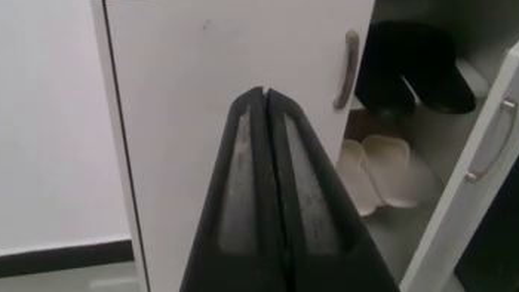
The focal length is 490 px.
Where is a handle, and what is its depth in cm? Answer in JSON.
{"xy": [340, 103], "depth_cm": 57.5}
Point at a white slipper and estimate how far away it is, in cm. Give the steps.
Pixel: (399, 172)
Opposite edges: (381, 135), (416, 206)
Span in pixels = sqrt((416 - 381)^2 + (206 - 135)^2) = 79 px
Actual span: about 14.9 cm
Depth = focal length * actual span / span in pixels = 490 * 14.9 / 79 = 92.4 cm
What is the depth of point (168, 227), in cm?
67.0
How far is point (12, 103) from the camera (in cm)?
86.4
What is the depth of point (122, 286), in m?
1.134
